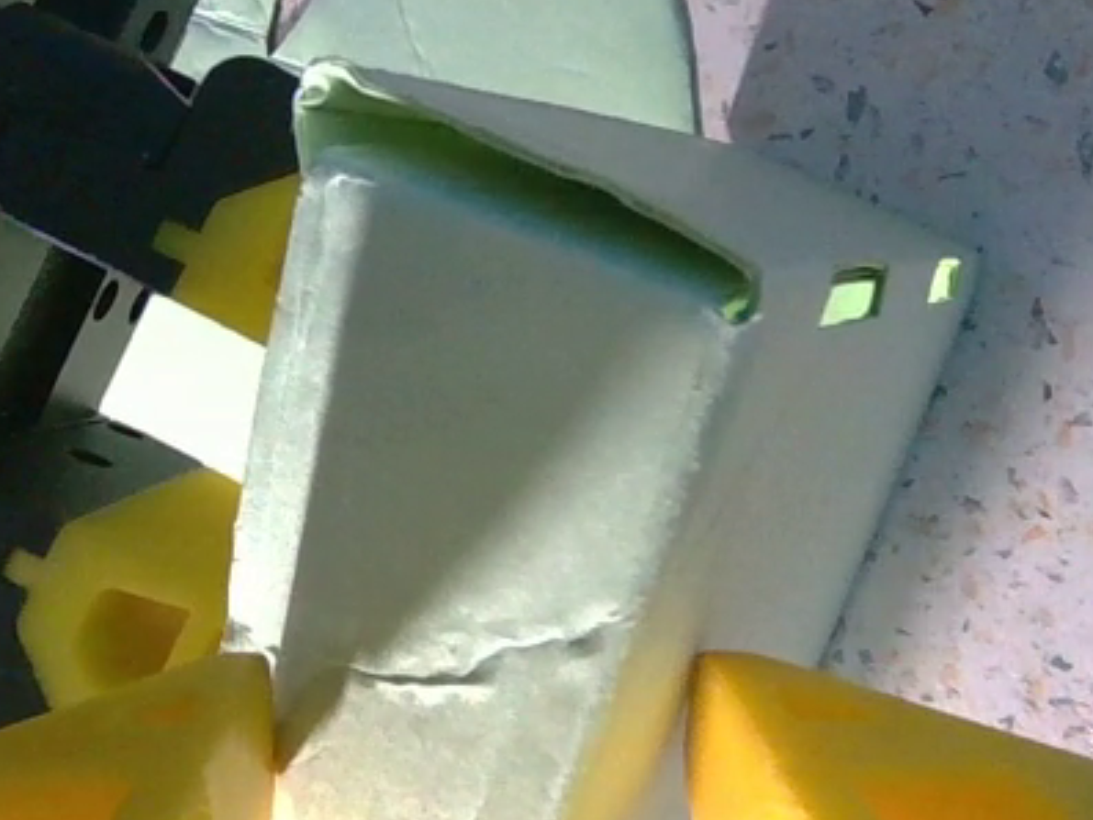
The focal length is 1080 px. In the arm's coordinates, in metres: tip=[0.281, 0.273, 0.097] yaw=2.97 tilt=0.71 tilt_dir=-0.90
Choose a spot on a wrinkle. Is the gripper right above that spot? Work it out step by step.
Wrinkle: pixel (469, 670)
Spot straight below the gripper: (787, 522)
Offset right in the image ≈ 0.004 m
Offset up in the image ≈ 0.006 m (measured parallel to the ground, though from here the point appears below the landing spot)
Image right, in the arm's axes = (cos(yaw), sin(yaw)) = (cos(2.97), sin(2.97)) = (-0.985, 0.171)
Image up, in the arm's axes = (-sin(yaw), cos(yaw)) = (-0.171, -0.985)
Move = offset right · image right + offset up · image up = 0.004 · (-0.985, 0.171) + 0.006 · (-0.171, -0.985) = (-0.005, -0.005) m
New position = tip + move = (0.281, 0.273) + (-0.005, -0.005) = (0.276, 0.268) m
Length of the move = √((-0.005)² + (-0.005)²) = 0.007 m
Lined up (within 0.02 m)? 0.007 < 0.02, so yes
